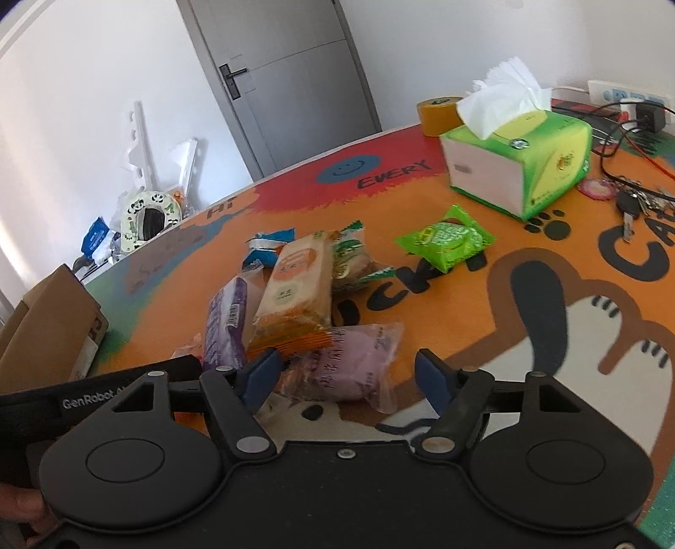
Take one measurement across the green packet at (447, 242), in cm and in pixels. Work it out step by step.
Physical size ≈ 3.2 cm
Opposite edges: (435, 223), (460, 262)
Size in pixels = sqrt((460 - 435)^2 + (262 - 223)^2) = 46 px
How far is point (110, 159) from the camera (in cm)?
144.6
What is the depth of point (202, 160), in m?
1.658
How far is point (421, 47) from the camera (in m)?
0.952
